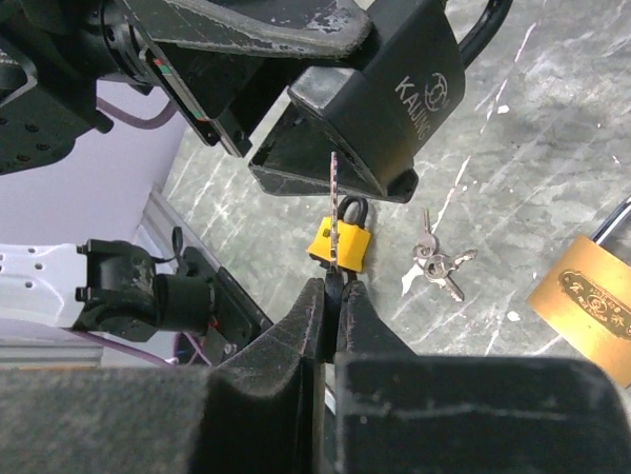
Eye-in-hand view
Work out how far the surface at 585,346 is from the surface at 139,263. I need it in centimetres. 40.4 cm
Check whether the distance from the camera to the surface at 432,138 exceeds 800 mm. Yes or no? No
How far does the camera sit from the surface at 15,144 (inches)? 10.2 in
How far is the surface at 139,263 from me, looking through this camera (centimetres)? 47.5 cm
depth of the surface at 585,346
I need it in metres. 0.225 m
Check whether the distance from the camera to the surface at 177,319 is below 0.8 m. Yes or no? Yes
